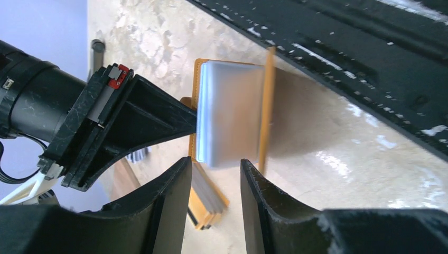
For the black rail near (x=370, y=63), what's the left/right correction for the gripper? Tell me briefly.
Should be 0.112 m right.

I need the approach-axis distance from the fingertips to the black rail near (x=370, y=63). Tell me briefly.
About 0.063 m along the axis.

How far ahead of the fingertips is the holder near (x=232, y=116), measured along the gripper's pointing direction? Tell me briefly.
Still 0.058 m.

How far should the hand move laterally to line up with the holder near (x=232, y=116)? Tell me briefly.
Looks like 0.013 m right.

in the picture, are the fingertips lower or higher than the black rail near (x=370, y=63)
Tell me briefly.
The fingertips are lower in the picture.

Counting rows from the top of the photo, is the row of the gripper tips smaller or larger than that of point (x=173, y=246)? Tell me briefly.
The row number is smaller for the gripper tips.

